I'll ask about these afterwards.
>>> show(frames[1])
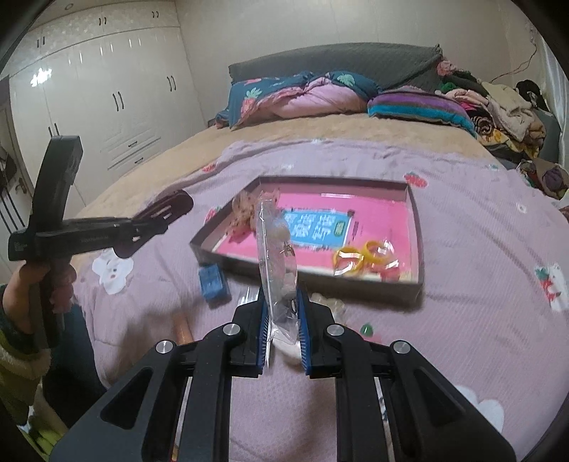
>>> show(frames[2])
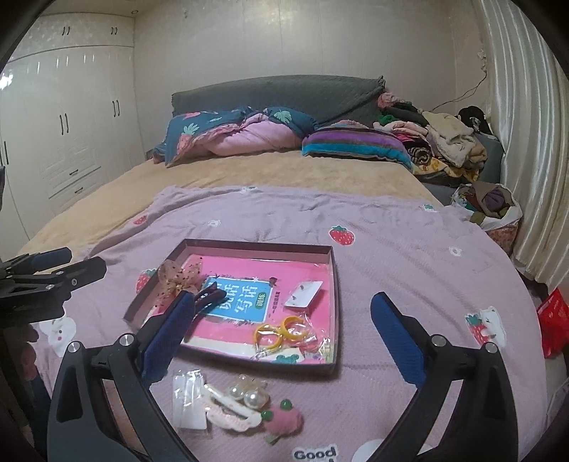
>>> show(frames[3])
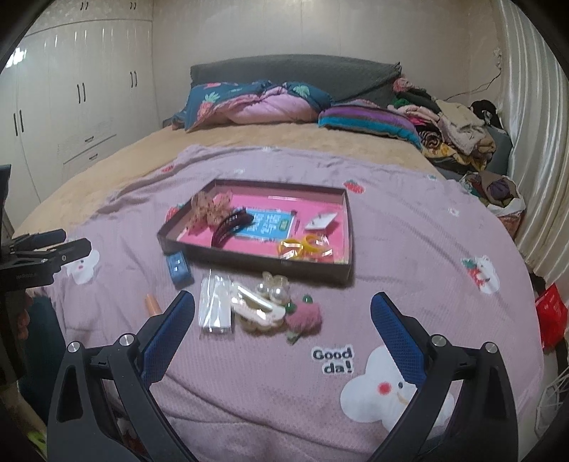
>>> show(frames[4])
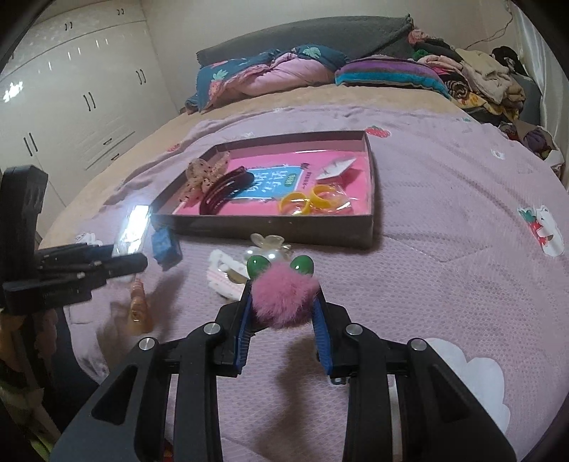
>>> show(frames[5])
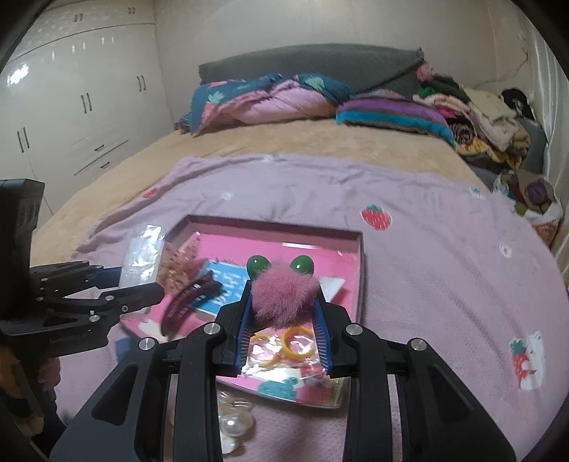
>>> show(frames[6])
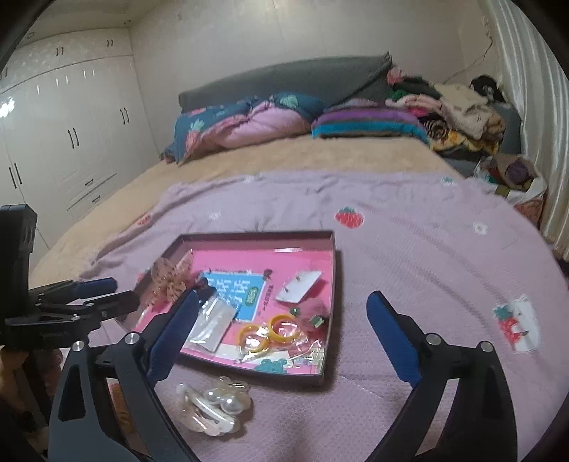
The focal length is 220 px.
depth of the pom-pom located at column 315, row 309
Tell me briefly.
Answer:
Estimated at 8.7 inches.
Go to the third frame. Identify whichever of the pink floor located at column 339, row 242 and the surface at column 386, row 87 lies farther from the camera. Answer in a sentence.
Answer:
The surface at column 386, row 87, it's more distant.
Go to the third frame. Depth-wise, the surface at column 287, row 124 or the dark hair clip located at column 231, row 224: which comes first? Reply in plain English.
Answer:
The dark hair clip located at column 231, row 224, by the look of it.
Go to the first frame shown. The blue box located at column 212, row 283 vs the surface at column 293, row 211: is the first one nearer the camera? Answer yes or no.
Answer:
Yes.
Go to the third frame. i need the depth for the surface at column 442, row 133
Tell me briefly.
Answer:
Somewhere near 47.0 inches.
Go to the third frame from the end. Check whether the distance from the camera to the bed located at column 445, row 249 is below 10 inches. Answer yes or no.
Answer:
Yes.
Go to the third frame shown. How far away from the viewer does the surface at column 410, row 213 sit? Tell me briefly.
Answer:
About 16.3 inches.
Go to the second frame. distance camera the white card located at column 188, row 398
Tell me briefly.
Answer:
Estimated at 7.4 inches.
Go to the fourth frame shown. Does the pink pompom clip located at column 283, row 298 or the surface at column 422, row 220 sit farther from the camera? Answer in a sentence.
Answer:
The surface at column 422, row 220 is the more distant one.
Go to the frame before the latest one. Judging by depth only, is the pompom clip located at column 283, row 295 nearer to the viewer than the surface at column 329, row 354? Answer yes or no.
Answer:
No.
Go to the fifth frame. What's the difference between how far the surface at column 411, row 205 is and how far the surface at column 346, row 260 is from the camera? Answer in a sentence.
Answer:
My estimate is 3.1 inches.
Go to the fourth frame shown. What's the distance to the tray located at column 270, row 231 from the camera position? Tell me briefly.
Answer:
Approximately 8.5 inches.
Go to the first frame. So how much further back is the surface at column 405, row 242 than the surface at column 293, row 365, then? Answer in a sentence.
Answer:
The surface at column 405, row 242 is farther by 3.5 inches.
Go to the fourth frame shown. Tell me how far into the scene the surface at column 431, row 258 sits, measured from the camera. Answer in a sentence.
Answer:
Its depth is about 6.5 inches.
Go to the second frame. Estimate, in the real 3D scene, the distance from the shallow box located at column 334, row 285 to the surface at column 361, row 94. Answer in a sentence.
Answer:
The distance is about 77.3 inches.
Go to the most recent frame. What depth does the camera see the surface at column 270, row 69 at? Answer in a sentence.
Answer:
It's 63.9 inches away.
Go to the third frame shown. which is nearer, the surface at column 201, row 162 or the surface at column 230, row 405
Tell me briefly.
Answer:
The surface at column 230, row 405.
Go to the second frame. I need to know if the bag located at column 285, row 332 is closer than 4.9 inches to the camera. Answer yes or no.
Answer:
No.
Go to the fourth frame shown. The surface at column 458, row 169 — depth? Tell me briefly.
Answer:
About 9.4 inches from the camera.
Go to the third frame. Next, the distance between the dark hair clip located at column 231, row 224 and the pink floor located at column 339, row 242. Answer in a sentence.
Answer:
That's roughly 7.3 inches.
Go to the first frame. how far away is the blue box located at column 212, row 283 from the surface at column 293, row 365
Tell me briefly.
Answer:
Around 5.4 inches, point to point.
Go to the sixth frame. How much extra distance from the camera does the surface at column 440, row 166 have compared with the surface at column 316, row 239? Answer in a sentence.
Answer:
I'd say 8.9 inches.
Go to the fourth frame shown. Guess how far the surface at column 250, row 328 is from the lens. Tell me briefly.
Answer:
Around 3.7 inches.
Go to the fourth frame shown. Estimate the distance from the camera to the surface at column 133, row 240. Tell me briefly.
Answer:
About 6.8 inches from the camera.
